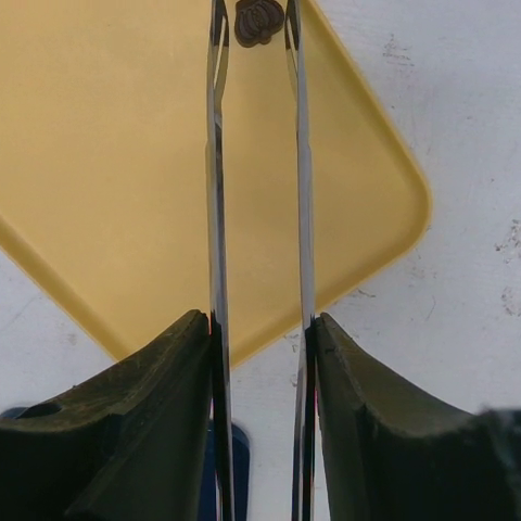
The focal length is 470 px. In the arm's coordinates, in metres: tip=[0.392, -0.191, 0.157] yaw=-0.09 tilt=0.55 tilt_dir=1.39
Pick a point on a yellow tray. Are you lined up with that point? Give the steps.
Yellow tray: pixel (34, 97)
Spot straight below the gripper: (258, 216)
Offset right in the image ≈ -0.123 m
Offset up in the image ≈ 0.068 m
Image right, in the arm's axes = (cos(yaw), sin(yaw)) = (cos(-0.09), sin(-0.09)) = (0.996, -0.090)
Image up, in the arm's axes = (-sin(yaw), cos(yaw)) = (0.090, 0.996)
Move = offset right × image right + offset up × image up = -0.123 × (0.996, -0.090) + 0.068 × (0.090, 0.996) = (-0.116, 0.079) m
Goal = tip + move = (0.392, -0.191) + (-0.116, 0.079) = (0.276, -0.112) m
Length of the move = √((-0.116)² + 0.079²) = 0.140 m
Lined up (within 0.02 m)? 0.140 ≥ 0.02, so no
